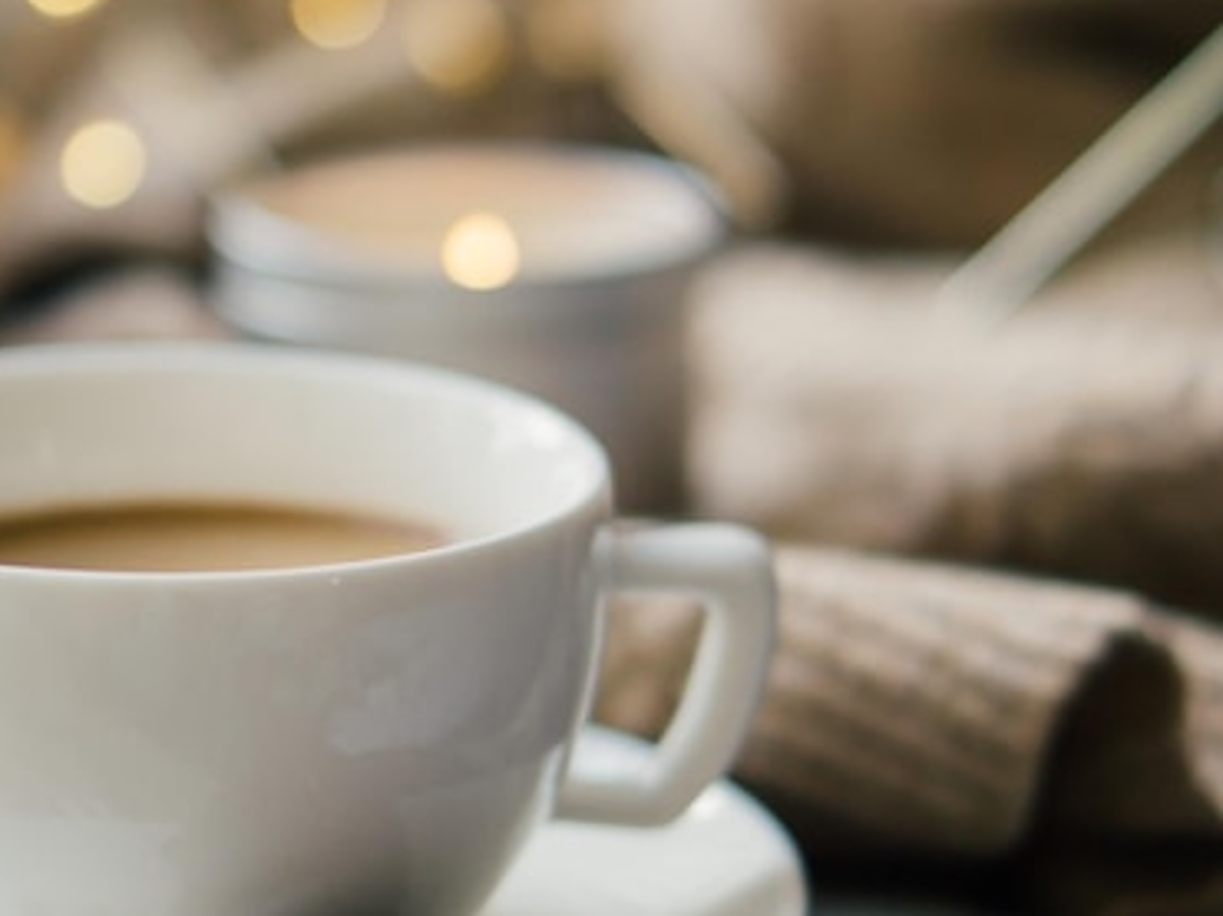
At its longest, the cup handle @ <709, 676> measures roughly 0.038 m.
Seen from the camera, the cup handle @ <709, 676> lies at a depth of 0.483 m.
